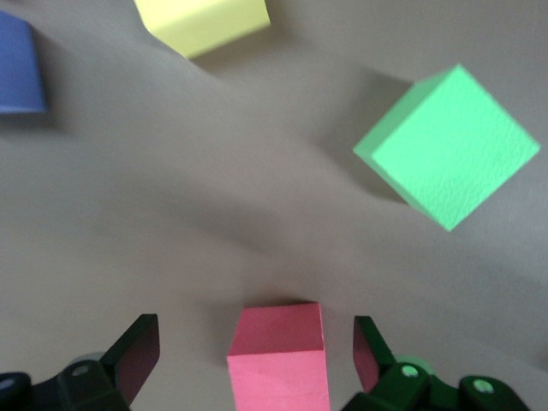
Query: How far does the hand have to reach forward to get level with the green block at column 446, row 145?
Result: 1.2 centimeters
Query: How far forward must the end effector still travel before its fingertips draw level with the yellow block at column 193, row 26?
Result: 2.9 centimeters
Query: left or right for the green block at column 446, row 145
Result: Right
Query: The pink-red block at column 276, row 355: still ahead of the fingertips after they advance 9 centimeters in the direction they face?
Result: No
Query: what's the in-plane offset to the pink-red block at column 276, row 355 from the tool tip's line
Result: Right by 1.0 centimeters, down by 3.4 centimeters
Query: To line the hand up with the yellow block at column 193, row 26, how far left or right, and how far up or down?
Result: Left by 3.5 centimeters, up by 16.0 centimeters
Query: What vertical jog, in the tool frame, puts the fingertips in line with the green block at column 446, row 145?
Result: Up by 9.4 centimeters
